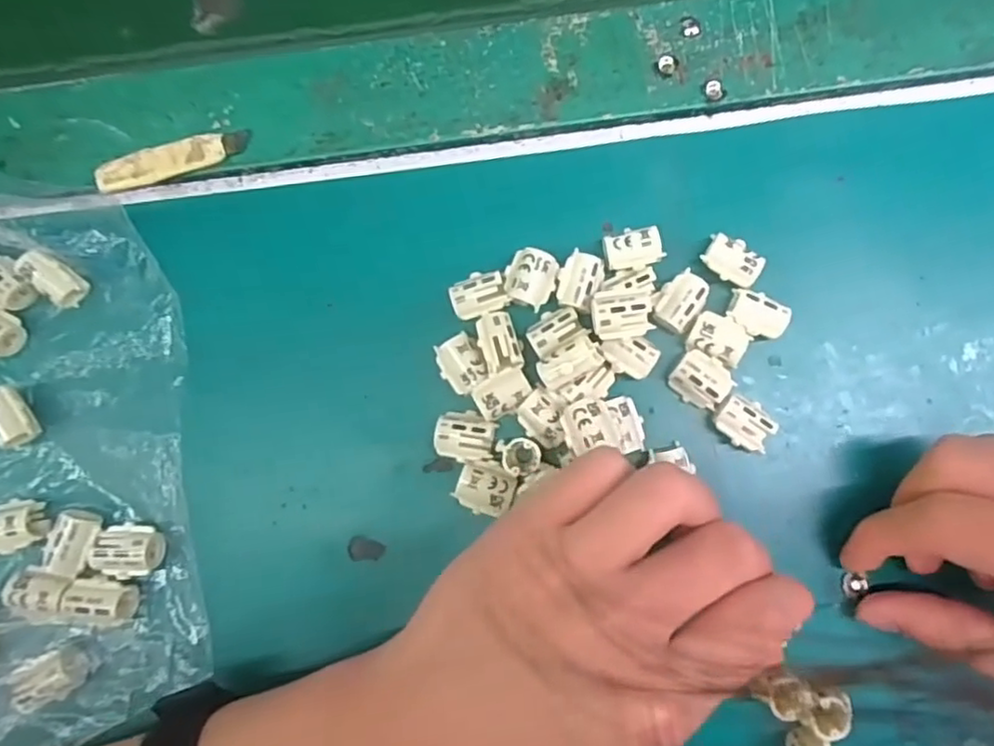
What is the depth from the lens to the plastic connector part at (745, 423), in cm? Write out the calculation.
Edges: (718, 406), (765, 450)
True size across the line of sight ~ 2.5 cm
Apparent size = sqrt((765 - 718)**2 + (450 - 406)**2) = 64 px
Focal length ~ 650 px
Distance from the camera = focal length * true size / apparent size = 650 * 2.5 / 64 = 25.4 cm
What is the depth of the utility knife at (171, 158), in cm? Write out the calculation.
Edges: (94, 182), (249, 139)
True size across the line of sight ~ 6.5 cm
Apparent size = sqrt((249 - 94)**2 + (182 - 139)**2) = 161 px
Distance from the camera = focal length * true size / apparent size = 650 * 6.5 / 161 = 26.2 cm
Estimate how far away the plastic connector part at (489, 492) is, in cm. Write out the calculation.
Edges: (458, 478), (514, 498)
True size across the line of sight ~ 2.3 cm
Apparent size = sqrt((514 - 458)**2 + (498 - 478)**2) = 59 px
Distance from the camera = focal length * true size / apparent size = 650 * 2.3 / 59 = 25.3 cm
